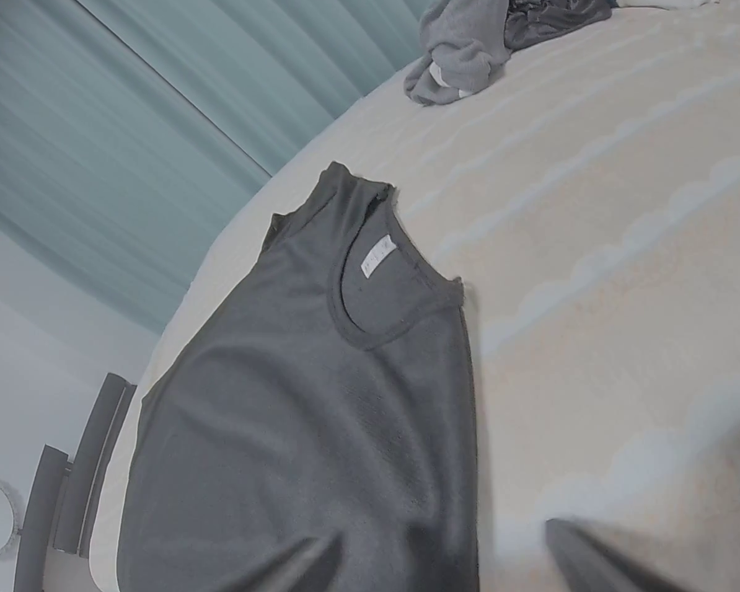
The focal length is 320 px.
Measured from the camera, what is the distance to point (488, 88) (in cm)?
34.6

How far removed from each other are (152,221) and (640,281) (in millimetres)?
2290

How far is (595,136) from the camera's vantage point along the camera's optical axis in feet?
0.550

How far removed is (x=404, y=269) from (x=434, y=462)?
12.7 cm

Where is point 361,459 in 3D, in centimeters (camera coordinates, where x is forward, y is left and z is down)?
(13.8, 0.6, 7.5)

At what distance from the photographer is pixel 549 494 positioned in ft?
0.255

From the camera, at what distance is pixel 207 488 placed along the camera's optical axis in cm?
23.0

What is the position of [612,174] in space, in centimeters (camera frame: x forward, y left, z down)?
(14.0, -12.4, -7.2)

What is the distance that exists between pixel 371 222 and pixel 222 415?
0.717 feet

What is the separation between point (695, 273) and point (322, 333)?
0.707 ft

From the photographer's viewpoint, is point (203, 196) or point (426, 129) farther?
point (203, 196)

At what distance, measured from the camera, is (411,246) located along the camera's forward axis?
21.9 centimetres

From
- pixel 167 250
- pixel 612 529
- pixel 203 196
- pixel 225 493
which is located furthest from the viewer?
pixel 167 250

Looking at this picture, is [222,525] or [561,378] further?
[222,525]

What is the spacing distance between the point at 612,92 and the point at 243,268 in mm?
551

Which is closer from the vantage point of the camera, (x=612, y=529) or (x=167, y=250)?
(x=612, y=529)

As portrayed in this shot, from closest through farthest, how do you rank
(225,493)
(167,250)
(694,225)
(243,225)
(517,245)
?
(694,225)
(517,245)
(225,493)
(243,225)
(167,250)

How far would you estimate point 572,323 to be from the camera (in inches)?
4.29

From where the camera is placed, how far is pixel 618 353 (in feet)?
0.292

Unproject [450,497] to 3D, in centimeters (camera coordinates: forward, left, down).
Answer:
(9.6, -2.7, 7.0)

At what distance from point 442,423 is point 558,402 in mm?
47

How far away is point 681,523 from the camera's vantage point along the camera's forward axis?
4.6 cm

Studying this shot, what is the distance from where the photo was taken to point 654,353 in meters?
0.079
